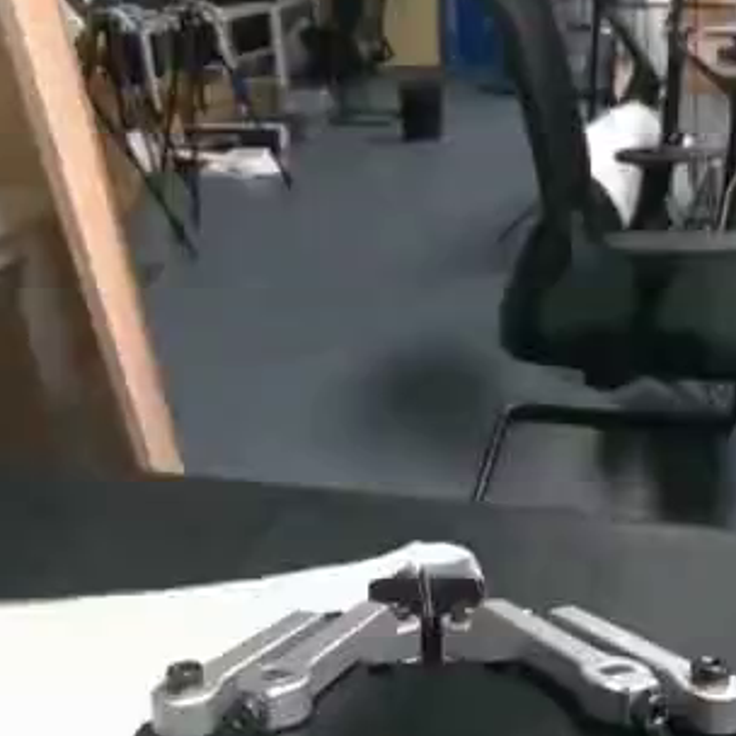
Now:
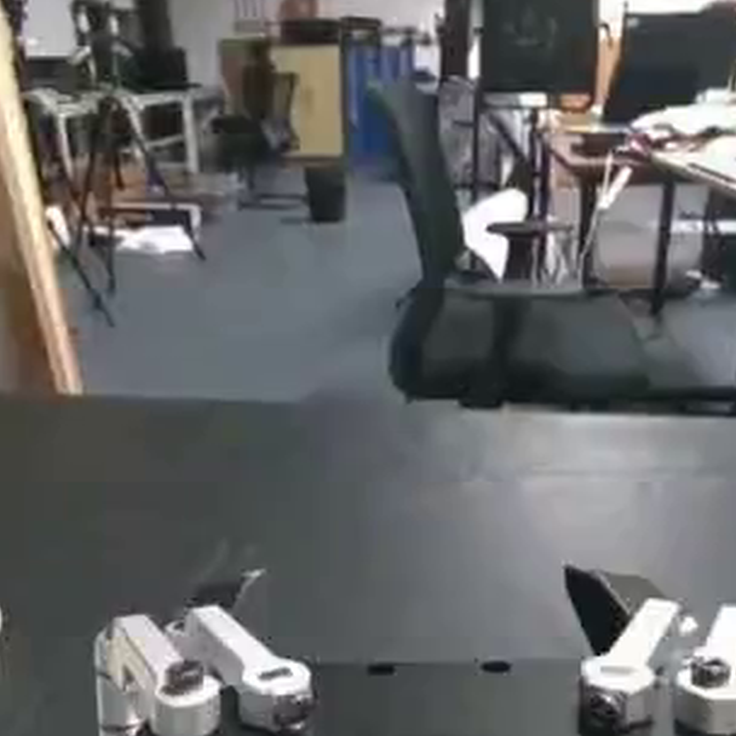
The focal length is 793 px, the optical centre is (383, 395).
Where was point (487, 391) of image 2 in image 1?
[621, 365]
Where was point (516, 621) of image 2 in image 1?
out of view
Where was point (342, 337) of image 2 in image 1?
[440, 273]
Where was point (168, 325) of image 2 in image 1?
[255, 259]
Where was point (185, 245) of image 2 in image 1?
[272, 169]
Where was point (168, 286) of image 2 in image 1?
[255, 216]
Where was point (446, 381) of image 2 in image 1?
[569, 348]
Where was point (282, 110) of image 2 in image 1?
[374, 16]
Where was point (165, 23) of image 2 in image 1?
out of view
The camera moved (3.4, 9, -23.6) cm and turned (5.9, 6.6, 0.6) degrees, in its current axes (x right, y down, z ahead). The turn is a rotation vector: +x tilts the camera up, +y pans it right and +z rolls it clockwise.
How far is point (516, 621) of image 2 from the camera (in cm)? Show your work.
Match in image 1: out of view, so can't triangulate
Depth: about 38.1 cm
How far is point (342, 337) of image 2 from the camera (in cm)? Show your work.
Match in image 1: (440, 273)
Lens distortion: small
Corrected for the turn = (440, 273) rotated by (-5.9, -6.6, -0.6) degrees = (347, 356)
Shift in y = 356 - 337 = 19 px
Pixels from centre = 356 - 395 = -39 px
Depth = (focal length * move down - pixels from centre * move ahead) / shift = (793 * 9 - (-39) * (-23.6)) / 19 = (7137 - 920.4) / 19 = 6216.6 / 19 = 327.2 cm
